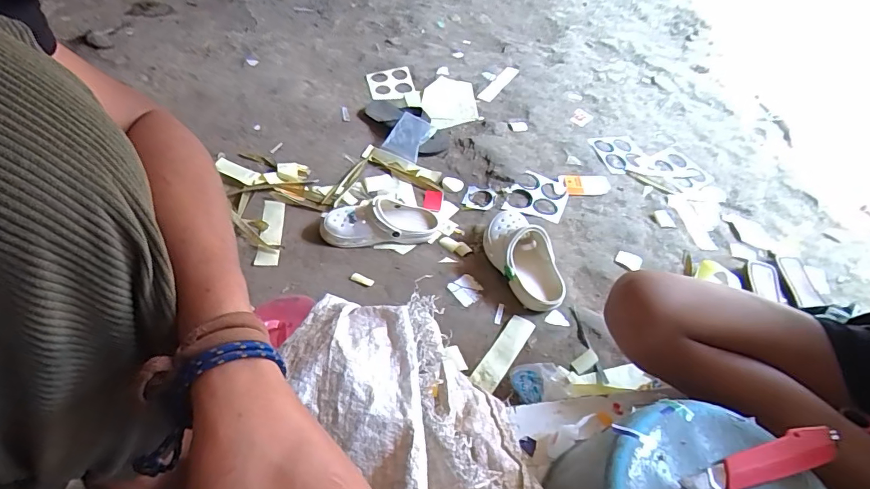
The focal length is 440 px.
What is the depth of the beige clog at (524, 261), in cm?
87.7
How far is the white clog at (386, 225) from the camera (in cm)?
94.8
